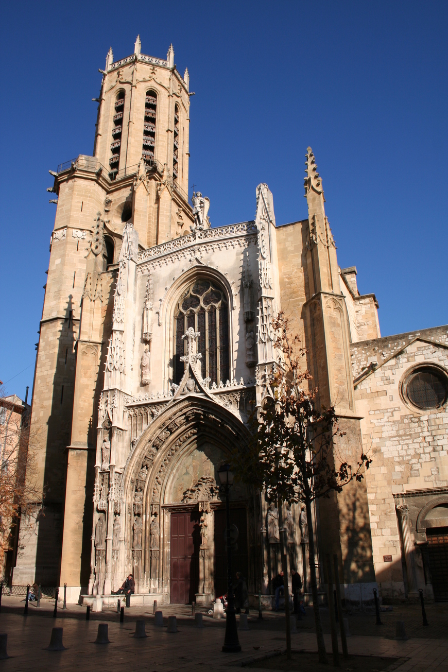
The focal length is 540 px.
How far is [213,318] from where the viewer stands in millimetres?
21219

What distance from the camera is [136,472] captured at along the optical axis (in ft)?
62.0

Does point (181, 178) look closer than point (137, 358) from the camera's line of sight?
No

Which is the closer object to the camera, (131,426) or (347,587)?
(347,587)

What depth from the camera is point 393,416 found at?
57.6 ft

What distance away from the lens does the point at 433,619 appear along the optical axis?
12.2 meters

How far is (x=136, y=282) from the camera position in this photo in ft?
75.4

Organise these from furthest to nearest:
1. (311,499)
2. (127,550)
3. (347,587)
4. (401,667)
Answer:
(127,550)
(347,587)
(311,499)
(401,667)

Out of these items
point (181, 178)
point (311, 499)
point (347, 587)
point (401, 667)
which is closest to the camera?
point (401, 667)

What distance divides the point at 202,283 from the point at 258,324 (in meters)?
4.70

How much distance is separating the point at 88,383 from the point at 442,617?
14.8m

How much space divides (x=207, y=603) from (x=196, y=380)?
278 inches

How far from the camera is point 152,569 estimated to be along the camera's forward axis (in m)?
17.8

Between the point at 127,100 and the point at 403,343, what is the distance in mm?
26851

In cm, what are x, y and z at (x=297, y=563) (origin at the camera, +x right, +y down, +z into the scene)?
(208, 645, 1528)

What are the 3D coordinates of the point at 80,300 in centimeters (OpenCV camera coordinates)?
(-678, -166, 2550)

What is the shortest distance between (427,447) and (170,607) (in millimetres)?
9410

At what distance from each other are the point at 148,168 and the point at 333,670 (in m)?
28.7

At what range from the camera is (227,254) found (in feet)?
70.1

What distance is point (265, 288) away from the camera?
61.5 feet

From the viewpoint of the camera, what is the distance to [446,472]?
640 inches

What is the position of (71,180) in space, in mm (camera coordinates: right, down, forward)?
(-8177, -8357, 28984)

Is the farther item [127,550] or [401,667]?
[127,550]
